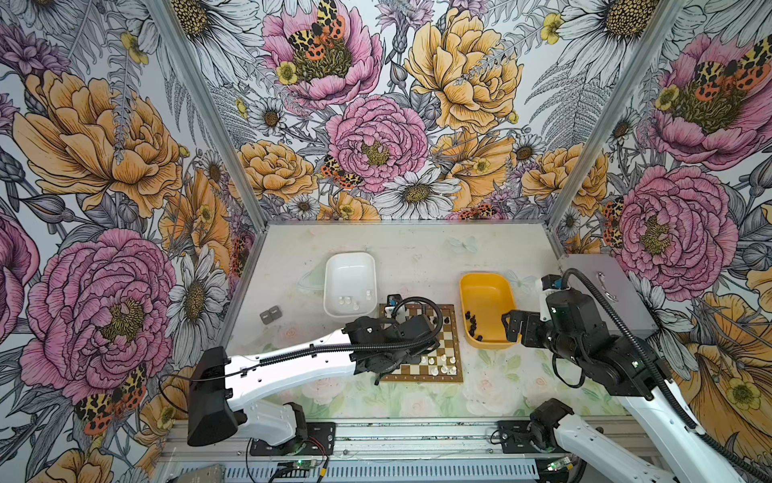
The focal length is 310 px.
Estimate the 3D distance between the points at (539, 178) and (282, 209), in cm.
100.9
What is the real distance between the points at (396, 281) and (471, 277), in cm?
25.3
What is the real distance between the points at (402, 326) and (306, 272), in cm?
64.4
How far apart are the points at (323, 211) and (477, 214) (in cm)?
64.1
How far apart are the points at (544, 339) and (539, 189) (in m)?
0.770
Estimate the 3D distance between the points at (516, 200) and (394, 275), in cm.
58.8
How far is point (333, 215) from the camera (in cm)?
127.6
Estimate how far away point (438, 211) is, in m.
1.258
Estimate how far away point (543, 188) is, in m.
1.174
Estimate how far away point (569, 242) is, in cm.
118.4
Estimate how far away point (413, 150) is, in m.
1.047
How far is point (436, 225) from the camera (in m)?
1.285
